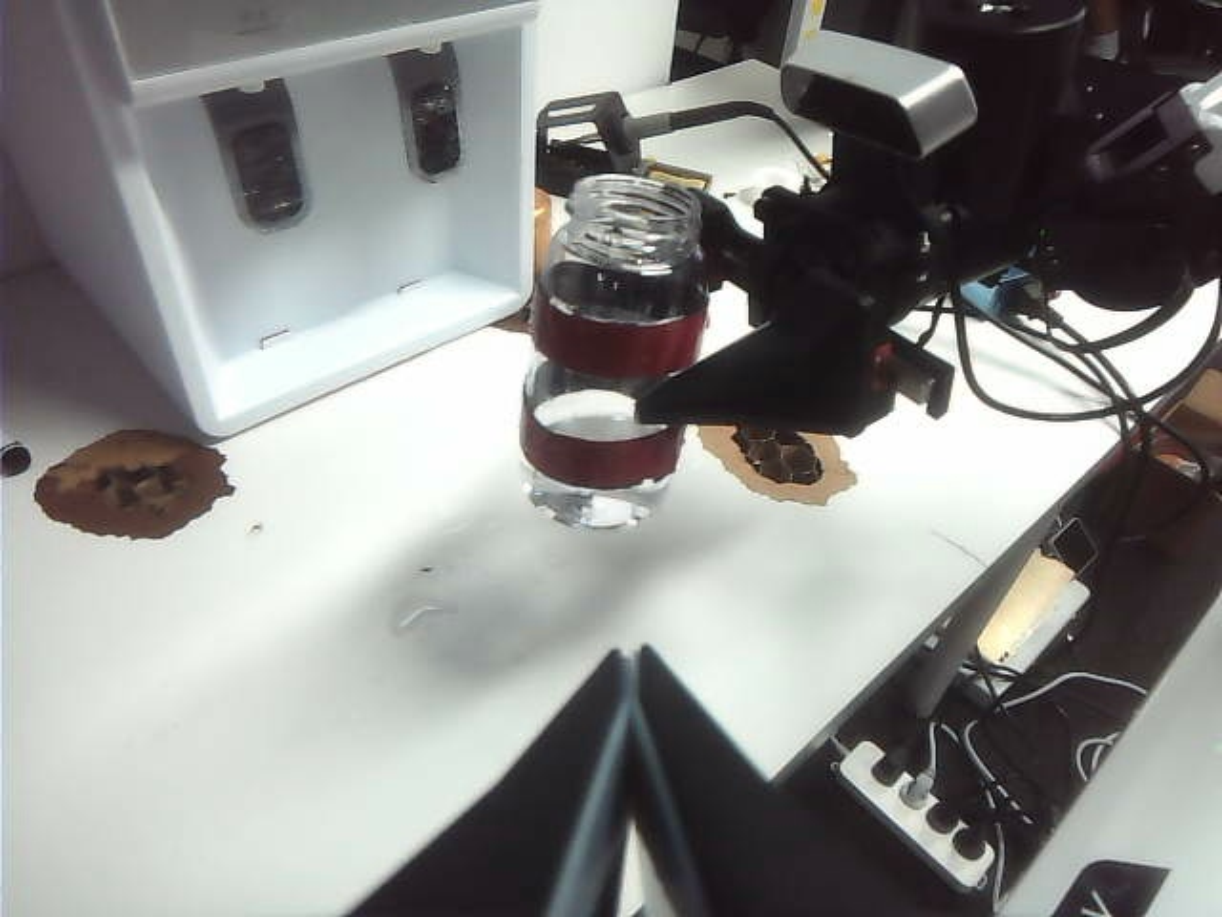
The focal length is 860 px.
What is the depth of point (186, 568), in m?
0.479
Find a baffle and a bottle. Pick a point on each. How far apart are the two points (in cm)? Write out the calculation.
Baffle: at (434, 119), depth ≈ 50.6 cm
Bottle: at (608, 352), depth ≈ 28.5 cm
Offset across the image ≈ 19.5 cm
Depth offset = 50.6 - 28.5 = 22.1 cm
Straight-line distance = √(offset across the image² + depth offset²) = √(19.5² + 22.1²) = 29.5 cm
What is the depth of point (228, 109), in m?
0.427
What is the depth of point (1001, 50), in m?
0.307
